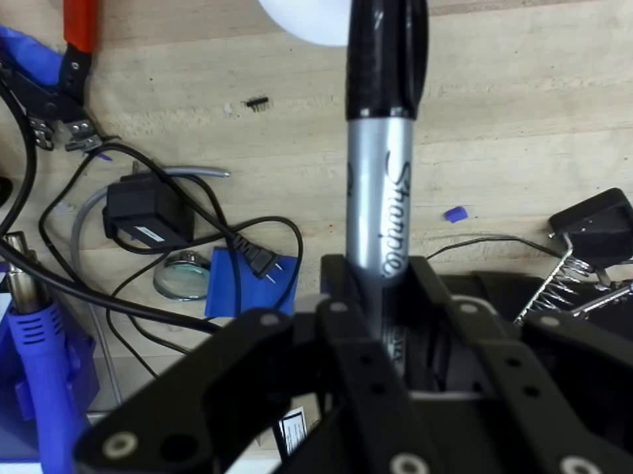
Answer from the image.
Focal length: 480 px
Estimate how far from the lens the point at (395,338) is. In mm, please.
158 mm
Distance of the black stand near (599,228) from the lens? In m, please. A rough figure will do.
0.40 m
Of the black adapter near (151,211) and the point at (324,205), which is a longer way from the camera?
the point at (324,205)
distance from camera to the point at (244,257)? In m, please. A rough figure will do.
0.41 m
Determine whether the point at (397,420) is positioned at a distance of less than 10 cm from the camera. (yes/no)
yes
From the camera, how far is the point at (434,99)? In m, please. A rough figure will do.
0.32 m
